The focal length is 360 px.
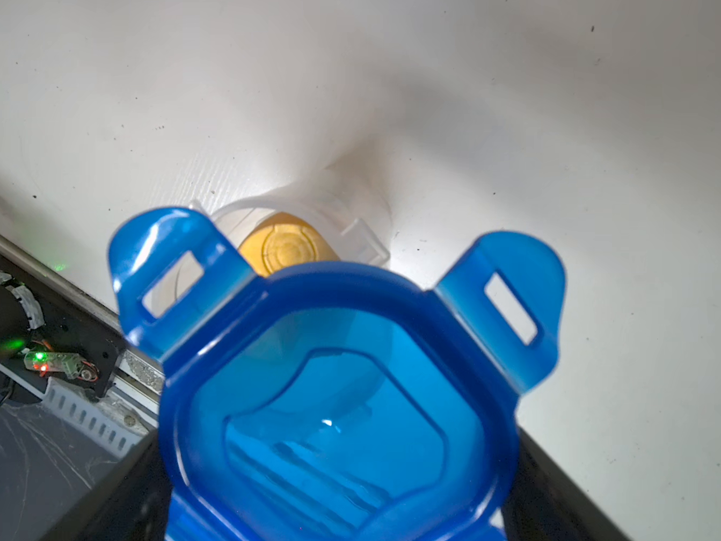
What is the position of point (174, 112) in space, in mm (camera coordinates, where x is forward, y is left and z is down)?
(229, 127, -101)

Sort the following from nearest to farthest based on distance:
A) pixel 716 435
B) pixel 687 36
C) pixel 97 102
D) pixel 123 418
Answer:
pixel 687 36
pixel 97 102
pixel 716 435
pixel 123 418

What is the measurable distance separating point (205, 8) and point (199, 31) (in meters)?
0.013

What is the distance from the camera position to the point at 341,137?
22.8cm

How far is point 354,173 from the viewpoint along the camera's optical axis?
0.769 feet

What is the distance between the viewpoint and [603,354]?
0.261 metres

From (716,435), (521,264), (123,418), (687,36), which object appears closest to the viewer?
(521,264)

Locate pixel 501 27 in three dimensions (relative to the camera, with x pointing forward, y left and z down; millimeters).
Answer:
(204, -79, -129)

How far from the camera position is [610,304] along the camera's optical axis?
0.250 m

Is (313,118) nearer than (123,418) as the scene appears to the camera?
Yes

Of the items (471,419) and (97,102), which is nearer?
(471,419)

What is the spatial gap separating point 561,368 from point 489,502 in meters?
0.207

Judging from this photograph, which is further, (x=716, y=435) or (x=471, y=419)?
(x=716, y=435)

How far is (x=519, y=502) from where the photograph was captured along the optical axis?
93mm

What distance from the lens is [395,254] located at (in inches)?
9.84

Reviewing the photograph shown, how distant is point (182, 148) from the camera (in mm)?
236

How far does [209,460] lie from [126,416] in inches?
11.61

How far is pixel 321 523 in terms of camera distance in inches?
3.61

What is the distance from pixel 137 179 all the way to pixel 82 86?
0.068 m

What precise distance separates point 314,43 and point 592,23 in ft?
0.508

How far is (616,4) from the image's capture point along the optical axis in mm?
198

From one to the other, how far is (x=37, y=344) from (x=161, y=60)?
0.245 meters

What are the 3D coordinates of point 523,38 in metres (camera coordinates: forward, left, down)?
(0.205, -0.091, -0.123)
